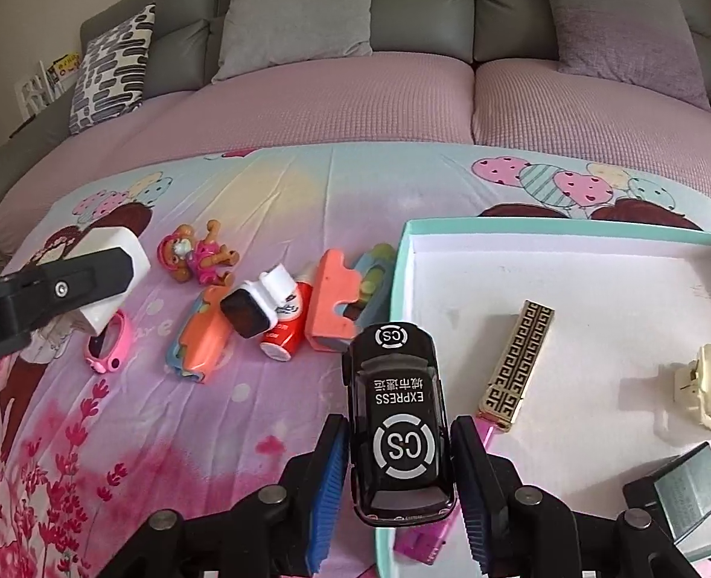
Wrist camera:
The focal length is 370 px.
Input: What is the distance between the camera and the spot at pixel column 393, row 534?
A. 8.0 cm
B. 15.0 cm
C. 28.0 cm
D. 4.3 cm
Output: B
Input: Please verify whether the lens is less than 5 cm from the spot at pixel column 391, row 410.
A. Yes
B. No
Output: B
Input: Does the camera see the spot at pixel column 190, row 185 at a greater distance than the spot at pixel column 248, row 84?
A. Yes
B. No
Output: B
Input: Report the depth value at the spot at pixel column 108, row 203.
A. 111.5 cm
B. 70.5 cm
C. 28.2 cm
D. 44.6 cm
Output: D
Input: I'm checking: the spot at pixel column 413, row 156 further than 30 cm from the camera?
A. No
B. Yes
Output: B
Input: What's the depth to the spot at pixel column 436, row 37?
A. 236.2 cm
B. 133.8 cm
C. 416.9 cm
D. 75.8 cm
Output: D
